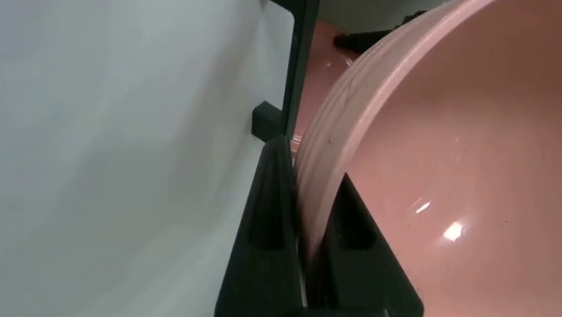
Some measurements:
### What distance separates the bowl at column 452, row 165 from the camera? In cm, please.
roughly 16.6 centimeters

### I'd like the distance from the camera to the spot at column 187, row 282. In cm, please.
roughly 20.0 centimeters

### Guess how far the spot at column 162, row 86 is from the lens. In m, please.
roughly 0.105 meters

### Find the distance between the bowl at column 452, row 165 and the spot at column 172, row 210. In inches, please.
roughly 5.2 inches

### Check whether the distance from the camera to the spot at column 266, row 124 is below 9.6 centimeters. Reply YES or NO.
NO

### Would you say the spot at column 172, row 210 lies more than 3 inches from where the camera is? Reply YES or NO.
YES

